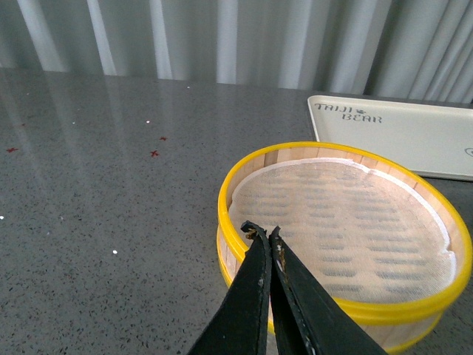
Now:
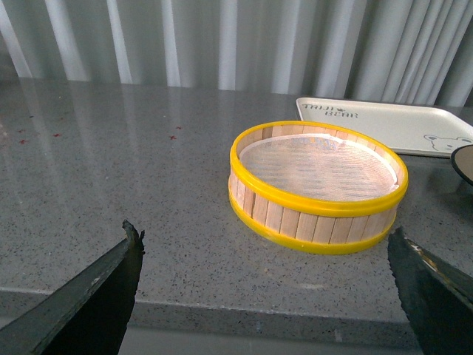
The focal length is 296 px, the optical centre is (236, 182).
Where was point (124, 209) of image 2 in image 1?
[75, 274]
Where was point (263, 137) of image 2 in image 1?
[265, 163]
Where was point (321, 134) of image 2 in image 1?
[341, 159]
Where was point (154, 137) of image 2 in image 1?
[131, 152]
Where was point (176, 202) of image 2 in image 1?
[146, 261]
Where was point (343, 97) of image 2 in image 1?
[363, 92]
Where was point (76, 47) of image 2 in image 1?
[49, 32]
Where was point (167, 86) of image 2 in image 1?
[156, 79]
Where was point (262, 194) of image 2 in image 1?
hidden
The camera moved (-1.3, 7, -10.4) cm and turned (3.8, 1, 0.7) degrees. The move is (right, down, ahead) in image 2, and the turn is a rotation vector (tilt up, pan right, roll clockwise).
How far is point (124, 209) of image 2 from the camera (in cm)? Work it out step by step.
Match in image 1: (75, 274)
Lens distortion: small
Without the rotation = (75, 274) rotated by (-3.8, -1, -0.7) degrees = (66, 299)
Disparity in y = 299 − 209 = 90 px
Pixels from centre = 299 − 182 = 117 px
Depth = (focal length × move down − pixels from centre × move ahead) / disparity = (296 × 7 − 117 × (-10.4)) / 90 = (2072 − (-1216.8)) / 90 = 3288.8 / 90 = 36.5 cm
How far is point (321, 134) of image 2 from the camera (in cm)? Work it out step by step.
Match in image 1: (341, 159)
Lens distortion: small
Without the rotation = (341, 159) rotated by (-3.8, -1, -0.7) degrees = (335, 178)
Disparity in y = 178 − 134 = 44 px
Pixels from centre = 178 − 182 = -4 px
Depth = (focal length × move down − pixels from centre × move ahead) / disparity = (296 × 7 − (-4) × (-10.4)) / 44 = (2072 − 41.6) / 44 = 2030.4 / 44 = 46.1 cm
